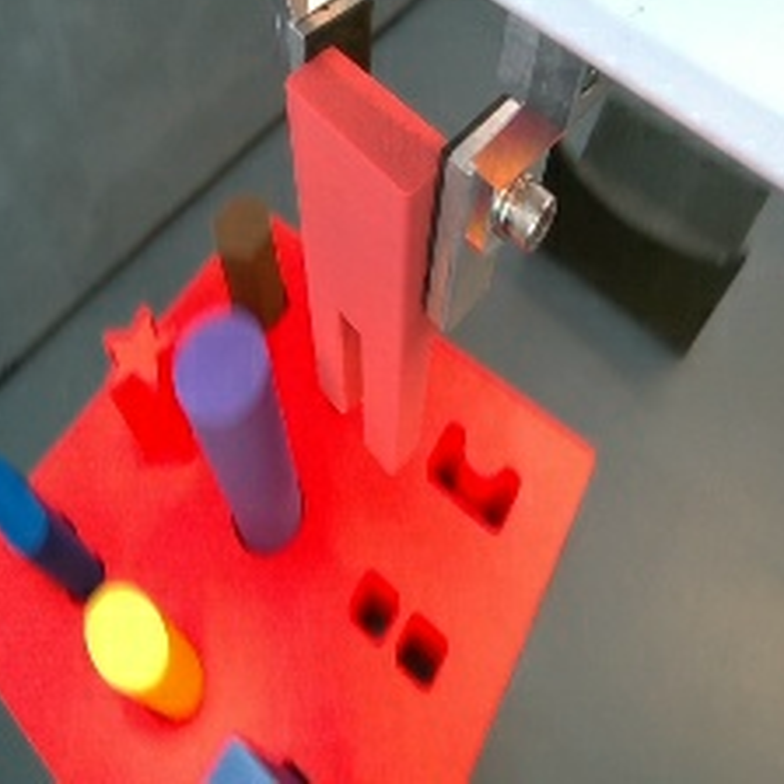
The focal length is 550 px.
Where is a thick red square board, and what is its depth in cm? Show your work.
Location: (295, 666)
Edge pixels: (78, 422), (484, 738)
Apparent span = sqrt((484 - 78)**2 + (738 - 422)**2) = 514 px
Real span ~ 23.0 cm
Depth = focal length * real span / apparent span = 550 * 23.0 / 514 = 24.6 cm
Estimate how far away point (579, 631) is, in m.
0.287
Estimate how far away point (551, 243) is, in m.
0.388
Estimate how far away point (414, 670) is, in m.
0.272
